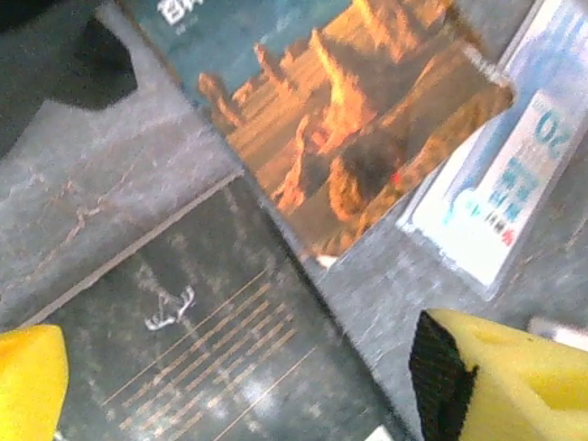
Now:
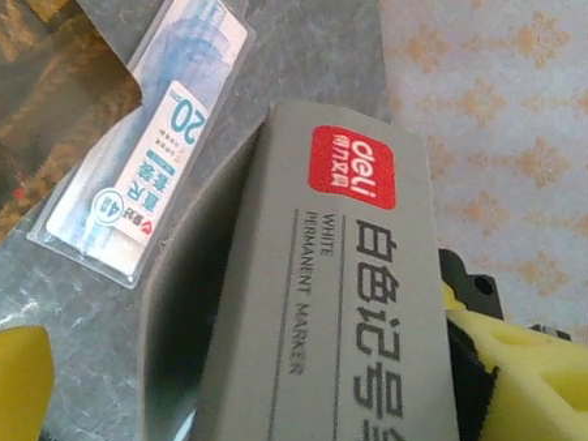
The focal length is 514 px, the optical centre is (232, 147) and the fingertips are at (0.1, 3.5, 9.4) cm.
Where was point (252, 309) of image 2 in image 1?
out of view
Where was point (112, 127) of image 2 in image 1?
[479, 128]
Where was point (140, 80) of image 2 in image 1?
[510, 82]
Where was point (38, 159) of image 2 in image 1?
[414, 149]
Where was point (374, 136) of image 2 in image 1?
out of view
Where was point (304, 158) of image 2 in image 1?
out of view
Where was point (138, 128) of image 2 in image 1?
[502, 134]
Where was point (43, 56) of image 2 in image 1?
[422, 58]
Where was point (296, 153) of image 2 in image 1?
out of view
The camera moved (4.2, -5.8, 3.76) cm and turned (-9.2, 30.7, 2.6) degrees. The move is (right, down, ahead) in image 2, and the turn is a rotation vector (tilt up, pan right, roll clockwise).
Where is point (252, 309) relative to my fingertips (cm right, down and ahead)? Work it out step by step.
Same point in image 1: out of view, so can't triangulate
Depth by eye ≈ 7.3 cm
Right of the camera = (x - centre x) × depth / focal length = (252 - 232) × 7.3 / 514 = 0.3 cm
Down from the camera = (y - centre y) × depth / focal length = (309 - 147) × 7.3 / 514 = 2.3 cm
From the fingertips = (right, down, depth) - fingertips = (0.3, 2.3, 7.3) - (0.1, 3.5, 9.4) = (0.2, -1.2, -2.1) cm
Between the fingers? no
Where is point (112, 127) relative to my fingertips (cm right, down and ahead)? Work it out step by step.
Same point in image 1: (479, 128)
Lens distortion: small
With the camera's turn undone = (479, 128) rotated by (9.2, -30.7, -2.6) degrees = (185, 44)
Parallax in y = 44 - 127 = -83 px
Pixels from centre = 44 - 147 = -103 px
Depth = (focal length × move down - pixels from centre × move ahead) / parallax = (514 × (-5.8) - (-103) × 3.76) / (-83) = (-2981.2 - (-387.28)) / (-83) = -2593.92 / (-83) = 31.3 cm
Right of the camera = (x - centre x) × depth / focal length = (112 - 232) × 31.3 / 514 = -7.3 cm
Down from the camera = (y - centre y) × depth / focal length = (127 - 147) × 31.3 / 514 = -1.2 cm
From the fingertips = (right, down, depth) - fingertips = (-7.3, -1.2, 31.3) - (0.1, 3.5, 9.4) = (-7.4, -4.7, 21.9) cm
Between the fingers? no
